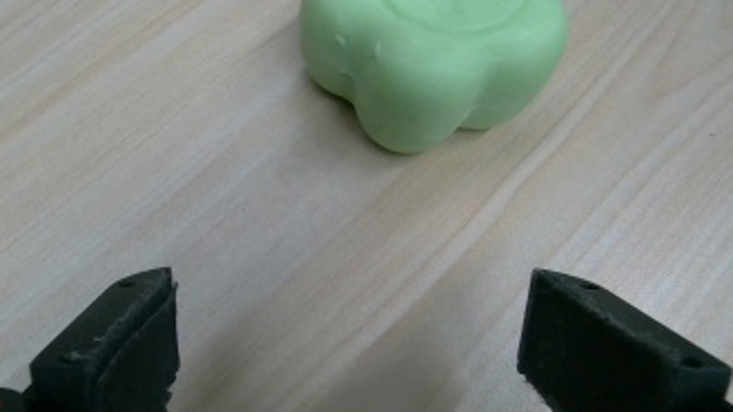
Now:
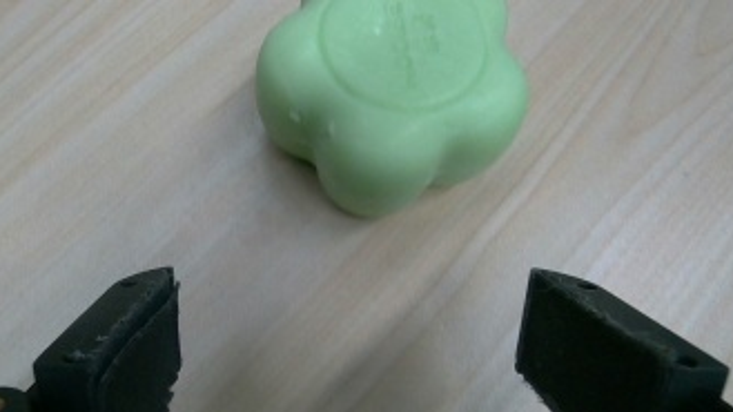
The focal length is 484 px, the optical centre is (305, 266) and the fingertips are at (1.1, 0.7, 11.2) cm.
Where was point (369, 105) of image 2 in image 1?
[418, 26]
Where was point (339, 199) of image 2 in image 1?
[376, 134]
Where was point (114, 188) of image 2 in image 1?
[152, 115]
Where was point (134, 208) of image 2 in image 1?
[171, 135]
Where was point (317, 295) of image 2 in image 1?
[349, 227]
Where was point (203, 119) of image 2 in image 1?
[242, 58]
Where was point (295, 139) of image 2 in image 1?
[337, 68]
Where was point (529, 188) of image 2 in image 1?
[558, 138]
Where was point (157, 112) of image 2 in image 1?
[197, 48]
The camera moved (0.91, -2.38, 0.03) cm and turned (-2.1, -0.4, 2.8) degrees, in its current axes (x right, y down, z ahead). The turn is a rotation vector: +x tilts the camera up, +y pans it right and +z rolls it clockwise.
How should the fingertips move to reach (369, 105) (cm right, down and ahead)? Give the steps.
Same point in image 1: (418, 26)
Lens distortion: small
Corrected for the turn = (418, 26) rotated by (2.1, 0.4, -2.8) degrees = (411, -2)
Disparity in y = -2 - 105 = -107 px
Pixels from centre = -2 - 266 = -268 px
Depth = (focal length * move down - pixels from centre * move ahead) / disparity = (484 * (-2.38) - (-268) * 0.03) / (-107) = (-1151.92 - (-8.04)) / (-107) = -1143.88 / (-107) = 10.7 cm
Right of the camera = (x - centre x) * depth / focal length = (369 - 305) * 10.7 / 484 = 1.4 cm
Down from the camera = (y - centre y) * depth / focal length = (105 - 266) * 10.7 / 484 = -3.6 cm
Offset = (right, down, depth) - fingertips = (1.4, -3.6, 10.7) - (1.1, 0.7, 11.2) = (0.3, -4.3, -0.5) cm
If I closed now, would that point be between the fingertips? no
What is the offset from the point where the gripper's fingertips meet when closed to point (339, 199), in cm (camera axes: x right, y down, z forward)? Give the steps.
Same point in image 1: (376, 134)
Lens distortion: small
Corrected for the turn = (376, 134) rotated by (2.1, 0.4, -2.8) degrees = (373, 111)
Disparity in y = 111 - 199 = -88 px
Pixels from centre = 111 - 266 = -155 px
Depth = (focal length * move down - pixels from centre * move ahead) / disparity = (484 * (-2.38) - (-155) * 0.03) / (-88) = (-1151.92 - (-4.65)) / (-88) = -1147.27 / (-88) = 13.0 cm
Right of the camera = (x - centre x) * depth / focal length = (339 - 305) * 13.0 / 484 = 0.9 cm
Down from the camera = (y - centre y) * depth / focal length = (199 - 266) * 13.0 / 484 = -1.8 cm
Offset = (right, down, depth) - fingertips = (0.9, -1.8, 13.0) - (1.1, 0.7, 11.2) = (-0.2, -2.5, 1.8) cm
If I closed now, would that point be between the fingertips? no
